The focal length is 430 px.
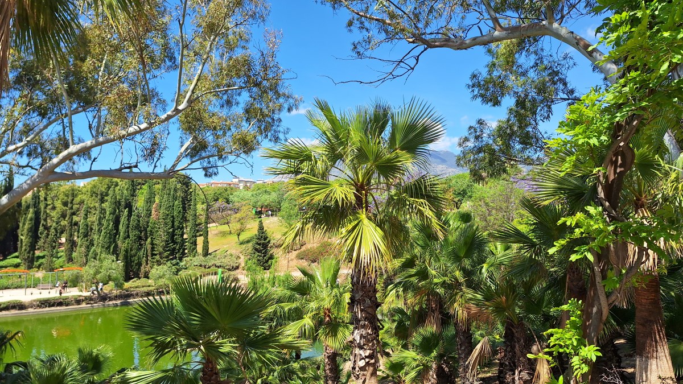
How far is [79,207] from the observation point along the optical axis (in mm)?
41625

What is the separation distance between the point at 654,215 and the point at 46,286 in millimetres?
36544

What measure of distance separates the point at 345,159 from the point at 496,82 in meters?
6.16

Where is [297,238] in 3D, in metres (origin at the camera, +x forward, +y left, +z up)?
(5.73, 0.59, -0.61)

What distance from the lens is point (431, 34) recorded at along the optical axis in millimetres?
7309

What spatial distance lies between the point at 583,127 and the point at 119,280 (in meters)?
32.8

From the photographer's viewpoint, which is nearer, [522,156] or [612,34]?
[612,34]

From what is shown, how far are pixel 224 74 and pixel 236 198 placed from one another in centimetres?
4796

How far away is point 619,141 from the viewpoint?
119 inches

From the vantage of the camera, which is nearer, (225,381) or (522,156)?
(225,381)

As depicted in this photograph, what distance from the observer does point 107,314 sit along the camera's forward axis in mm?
25156

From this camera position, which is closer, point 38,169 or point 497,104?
point 38,169

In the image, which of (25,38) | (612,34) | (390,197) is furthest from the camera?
(390,197)

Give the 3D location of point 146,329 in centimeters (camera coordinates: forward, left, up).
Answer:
(420, 190, -134)

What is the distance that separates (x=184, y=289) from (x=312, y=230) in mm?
1902

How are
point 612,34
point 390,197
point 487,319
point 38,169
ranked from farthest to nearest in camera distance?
point 38,169 → point 487,319 → point 390,197 → point 612,34

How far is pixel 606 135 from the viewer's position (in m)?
2.91

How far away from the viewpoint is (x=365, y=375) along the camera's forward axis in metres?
5.88

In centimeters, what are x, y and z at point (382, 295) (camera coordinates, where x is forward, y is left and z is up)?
(1008, -97, -243)

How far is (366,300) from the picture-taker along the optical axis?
593 cm

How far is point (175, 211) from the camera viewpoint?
3684 centimetres

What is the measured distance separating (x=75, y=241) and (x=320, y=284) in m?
40.2

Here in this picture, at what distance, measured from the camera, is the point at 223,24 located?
1000cm
